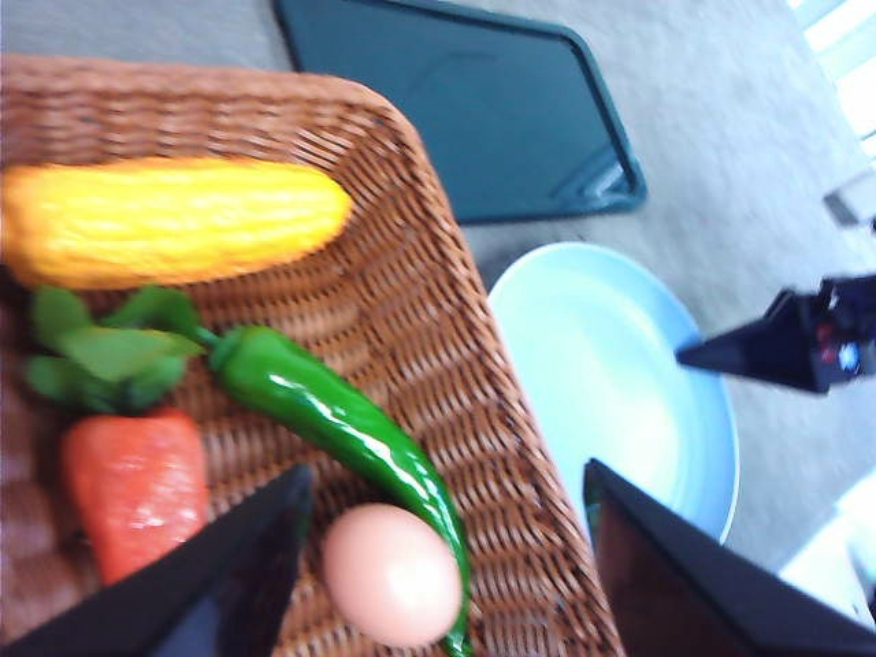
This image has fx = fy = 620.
Of the basket and the egg, the one nearer the lens is the egg.
The width across the egg works out to 0.06 m.
The green pepper lies at roughly 0.24 m from the camera.
